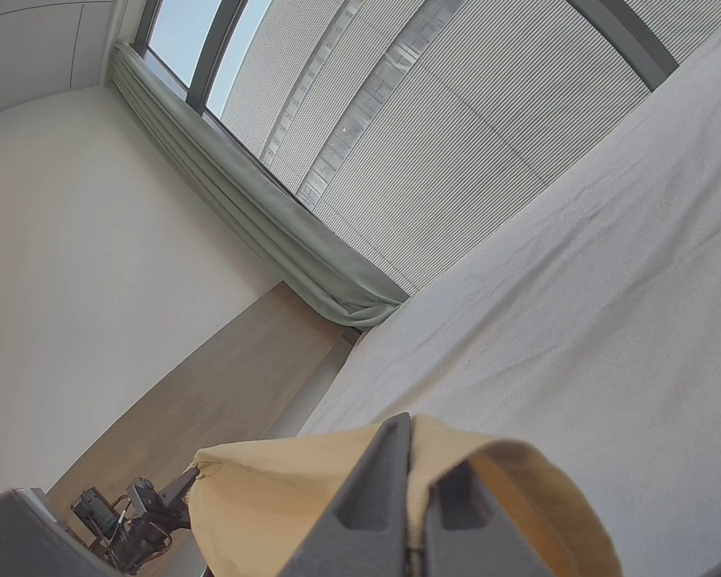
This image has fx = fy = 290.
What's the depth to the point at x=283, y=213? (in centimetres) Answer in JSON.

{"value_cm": 125.5}

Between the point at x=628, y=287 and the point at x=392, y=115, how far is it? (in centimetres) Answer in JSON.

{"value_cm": 102.5}

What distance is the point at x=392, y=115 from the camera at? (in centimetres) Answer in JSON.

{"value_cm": 98.8}

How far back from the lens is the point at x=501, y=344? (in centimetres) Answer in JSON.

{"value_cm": 38.4}

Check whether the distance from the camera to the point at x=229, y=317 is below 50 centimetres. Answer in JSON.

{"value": false}

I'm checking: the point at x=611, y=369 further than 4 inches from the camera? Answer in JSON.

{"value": true}

